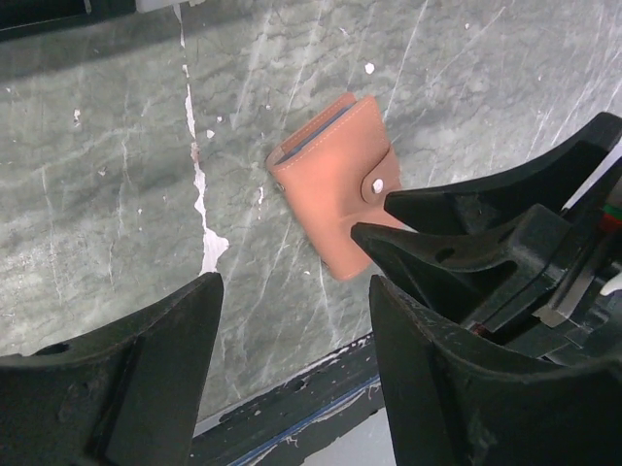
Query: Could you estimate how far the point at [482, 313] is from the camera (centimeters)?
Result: approx. 14.8 cm
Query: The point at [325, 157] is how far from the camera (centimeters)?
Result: approx. 21.8 cm
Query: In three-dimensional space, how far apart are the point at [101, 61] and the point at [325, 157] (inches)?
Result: approx. 4.6 in
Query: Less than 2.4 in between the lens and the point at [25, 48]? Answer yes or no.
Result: no
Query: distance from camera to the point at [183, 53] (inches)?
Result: approx. 6.8 in
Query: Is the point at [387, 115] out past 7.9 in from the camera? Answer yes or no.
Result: yes
